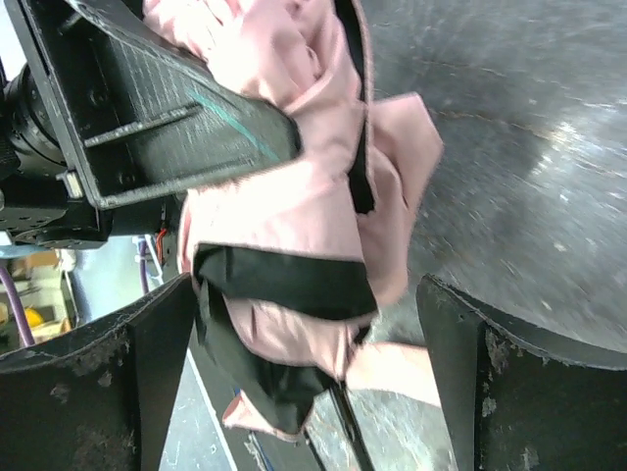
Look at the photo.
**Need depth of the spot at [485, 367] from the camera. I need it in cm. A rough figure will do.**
9 cm.

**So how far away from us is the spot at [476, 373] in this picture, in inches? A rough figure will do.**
The depth is 4 in.

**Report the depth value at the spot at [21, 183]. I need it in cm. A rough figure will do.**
Estimated at 23 cm.

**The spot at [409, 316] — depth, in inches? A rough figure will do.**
I'd estimate 8 in.

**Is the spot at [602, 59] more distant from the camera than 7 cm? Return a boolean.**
true

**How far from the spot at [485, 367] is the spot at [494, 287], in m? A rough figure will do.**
The distance is about 0.10 m.

